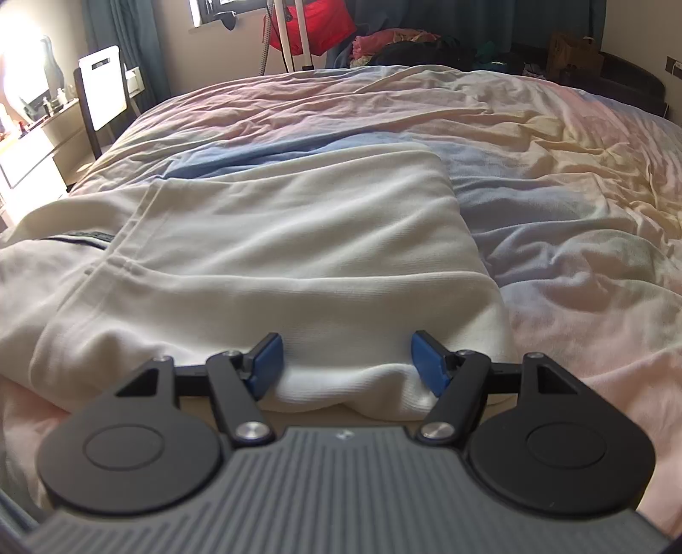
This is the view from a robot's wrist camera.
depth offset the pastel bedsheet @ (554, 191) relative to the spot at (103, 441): 9.9in.
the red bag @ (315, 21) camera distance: 41.4in.
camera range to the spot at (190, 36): 55.0in.
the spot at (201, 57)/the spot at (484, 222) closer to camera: The spot at (484, 222).
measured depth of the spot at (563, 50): 40.5in.
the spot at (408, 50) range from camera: 37.5in.
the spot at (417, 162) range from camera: 10.0in.
